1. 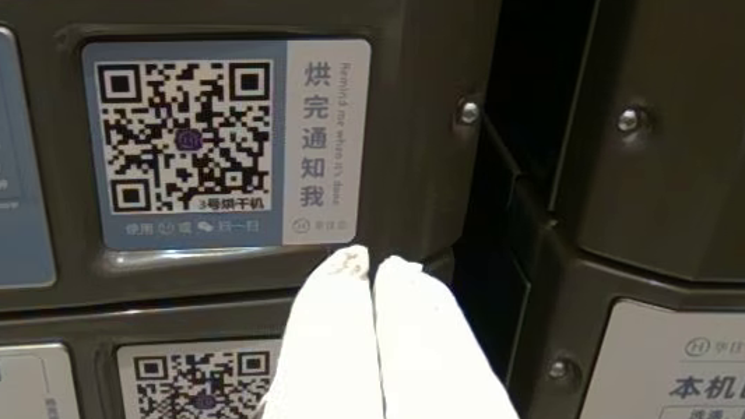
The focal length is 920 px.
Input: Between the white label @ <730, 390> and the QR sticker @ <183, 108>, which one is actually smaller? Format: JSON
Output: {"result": "QR sticker"}
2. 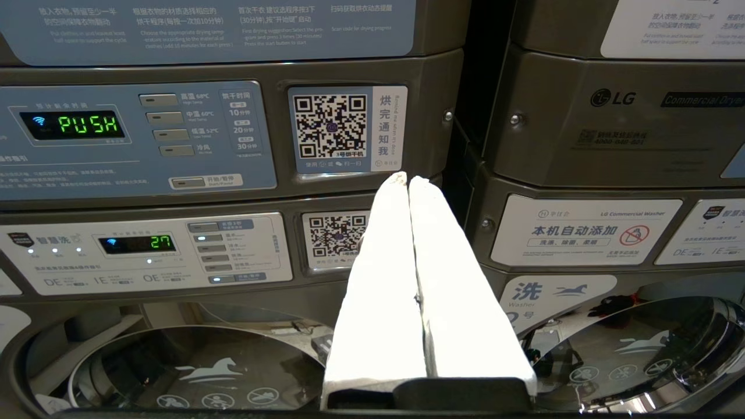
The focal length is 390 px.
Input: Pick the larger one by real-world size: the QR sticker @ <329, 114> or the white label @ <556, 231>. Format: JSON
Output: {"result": "white label"}
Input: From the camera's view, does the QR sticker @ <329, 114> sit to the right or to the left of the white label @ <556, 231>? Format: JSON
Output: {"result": "left"}
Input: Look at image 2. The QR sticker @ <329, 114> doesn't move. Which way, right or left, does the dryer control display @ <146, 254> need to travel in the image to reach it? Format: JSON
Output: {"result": "right"}
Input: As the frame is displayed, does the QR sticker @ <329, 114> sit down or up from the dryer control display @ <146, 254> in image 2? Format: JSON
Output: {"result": "up"}
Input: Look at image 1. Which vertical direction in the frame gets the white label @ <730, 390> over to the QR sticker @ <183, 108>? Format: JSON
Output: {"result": "up"}
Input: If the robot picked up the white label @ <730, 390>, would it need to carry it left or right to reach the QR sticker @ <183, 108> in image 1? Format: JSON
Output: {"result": "left"}
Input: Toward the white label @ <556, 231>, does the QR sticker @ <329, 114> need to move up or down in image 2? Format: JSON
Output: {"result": "down"}
